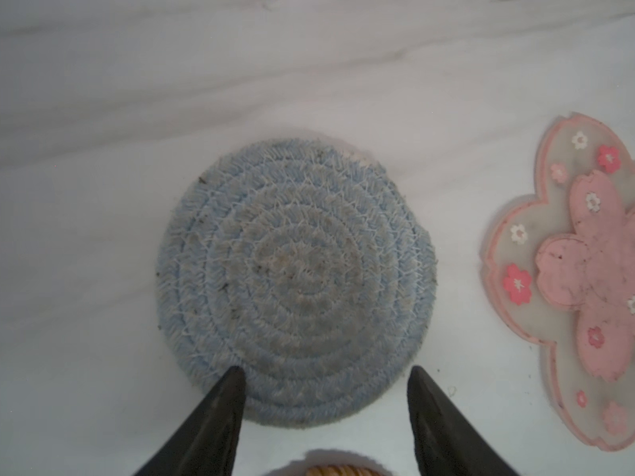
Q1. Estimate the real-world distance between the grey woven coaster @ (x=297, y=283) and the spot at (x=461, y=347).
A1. 8.1 centimetres.

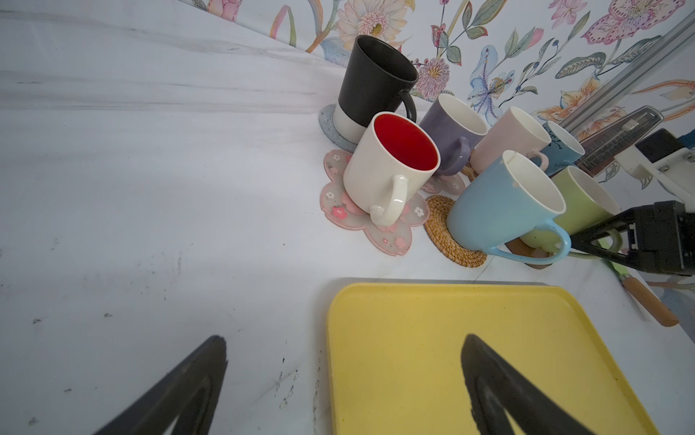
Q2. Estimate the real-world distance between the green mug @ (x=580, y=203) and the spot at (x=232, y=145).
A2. 43.1 centimetres.

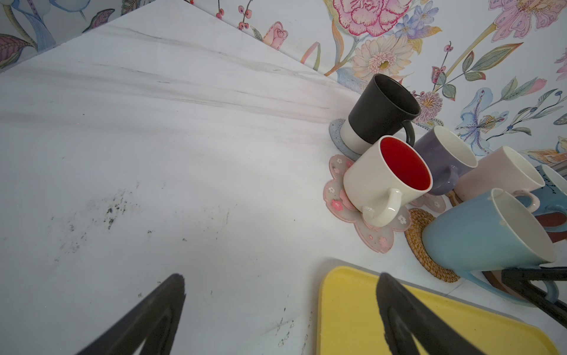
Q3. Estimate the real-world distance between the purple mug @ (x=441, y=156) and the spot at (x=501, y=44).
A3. 36.4 centimetres.

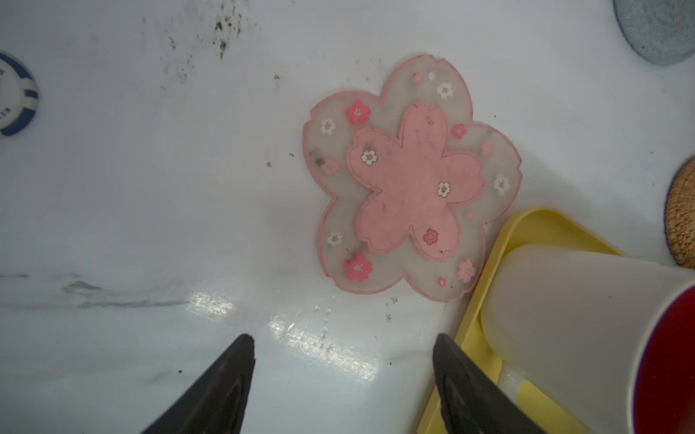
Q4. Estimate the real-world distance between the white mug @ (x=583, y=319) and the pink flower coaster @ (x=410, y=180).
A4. 10.6 centimetres.

